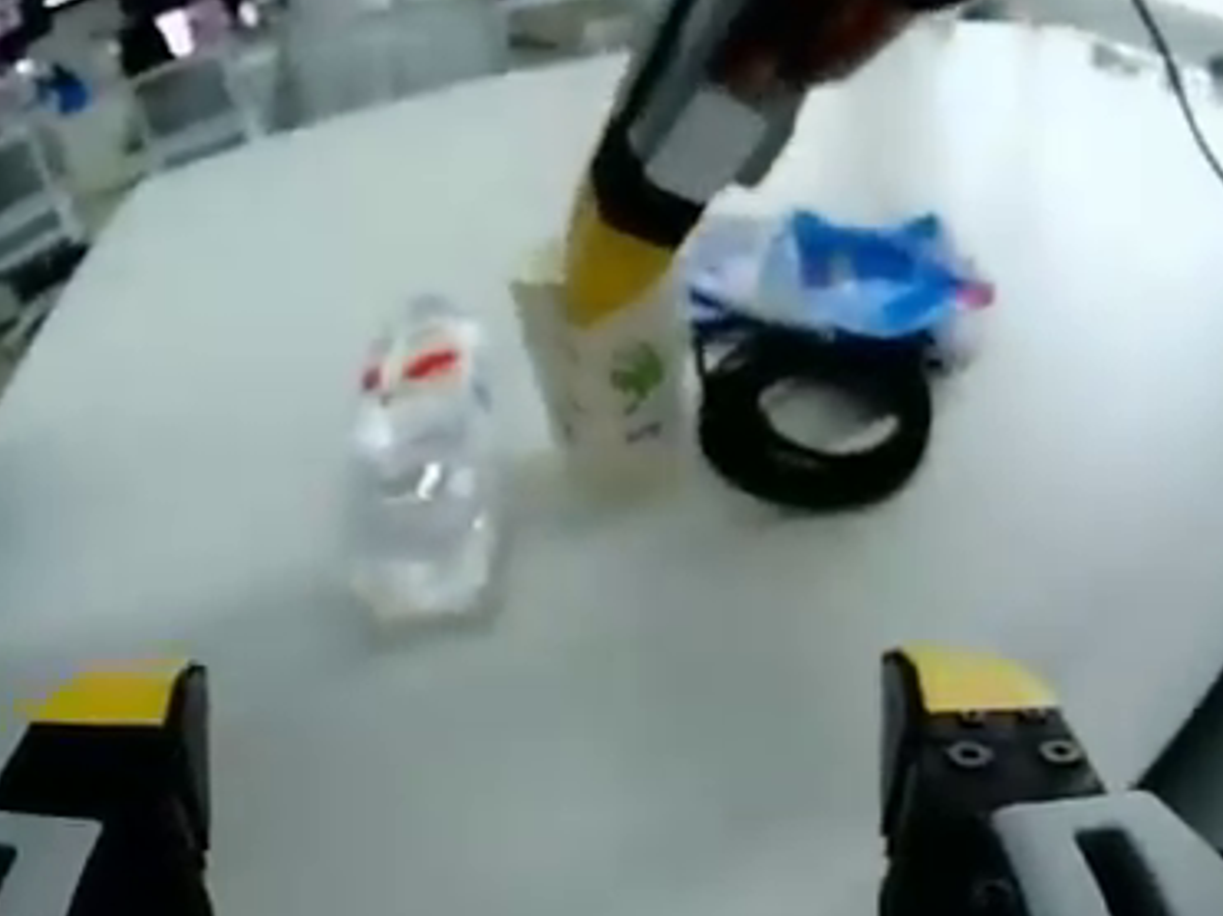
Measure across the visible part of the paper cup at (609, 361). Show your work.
True size ≈ 5.6 cm
Edge pixels: (535, 379), (686, 344)
Size in the image = √((686 − 535)² + (379 − 344)²) = 155 px
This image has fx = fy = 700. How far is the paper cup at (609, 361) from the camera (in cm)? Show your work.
Distance from the camera = focal length × true size ÷ size in the image = 700 × 5.6 ÷ 155 = 25.3 cm
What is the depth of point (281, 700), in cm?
20.9
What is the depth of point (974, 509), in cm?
22.6
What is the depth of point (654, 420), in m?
0.256
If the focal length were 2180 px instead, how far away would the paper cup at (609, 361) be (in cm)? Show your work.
Distance from the camera = focal length × true size ÷ size in the image = 2180 × 5.6 ÷ 155 = 78.8 cm
